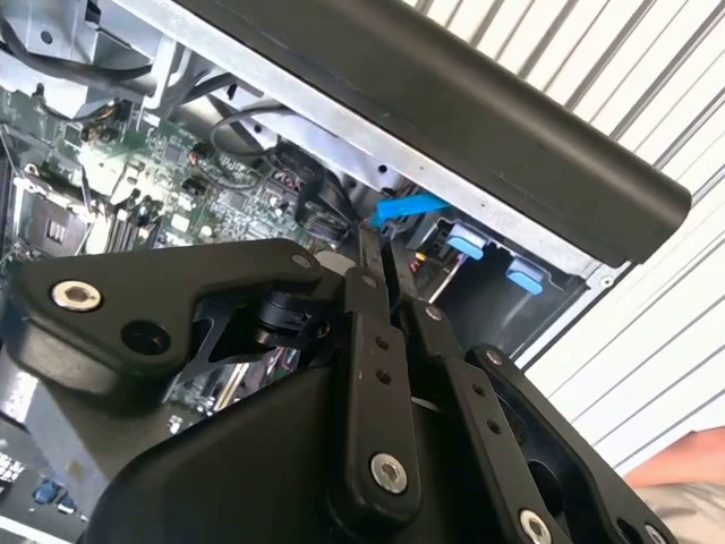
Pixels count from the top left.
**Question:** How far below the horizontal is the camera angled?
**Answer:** 59°.

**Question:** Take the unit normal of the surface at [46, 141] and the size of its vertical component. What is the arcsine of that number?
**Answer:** 89°.

